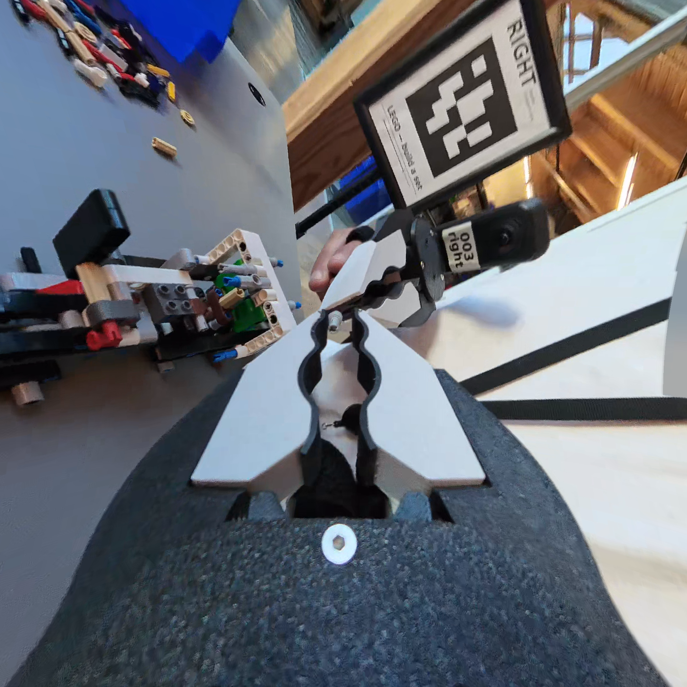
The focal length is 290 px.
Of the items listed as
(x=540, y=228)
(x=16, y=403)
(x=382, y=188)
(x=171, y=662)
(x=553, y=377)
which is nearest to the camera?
(x=171, y=662)

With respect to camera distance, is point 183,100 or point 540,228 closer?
point 540,228

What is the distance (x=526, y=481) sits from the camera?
0.06 meters

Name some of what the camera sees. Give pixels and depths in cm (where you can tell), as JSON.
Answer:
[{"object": "partly built model", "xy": [167, 297], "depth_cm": 13.5}, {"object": "small light grey pin", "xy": [334, 320]}]

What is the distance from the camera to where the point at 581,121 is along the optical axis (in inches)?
181.34

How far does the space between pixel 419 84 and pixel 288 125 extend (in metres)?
0.34

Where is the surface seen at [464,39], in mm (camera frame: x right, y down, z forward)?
(202, -505, 479)

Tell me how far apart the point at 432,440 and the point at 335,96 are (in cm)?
82.2

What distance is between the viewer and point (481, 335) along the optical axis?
286 mm

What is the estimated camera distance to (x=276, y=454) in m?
0.07

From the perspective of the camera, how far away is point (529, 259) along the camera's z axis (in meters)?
0.21

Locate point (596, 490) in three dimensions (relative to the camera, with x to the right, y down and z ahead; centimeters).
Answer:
(16.1, 9.3, 18.3)

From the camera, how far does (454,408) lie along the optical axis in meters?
0.08

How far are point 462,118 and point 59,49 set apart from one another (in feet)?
1.85

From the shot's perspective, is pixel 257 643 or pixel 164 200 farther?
pixel 164 200

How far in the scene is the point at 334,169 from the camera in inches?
31.09

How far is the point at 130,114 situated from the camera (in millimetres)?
222

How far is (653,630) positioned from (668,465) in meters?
0.09
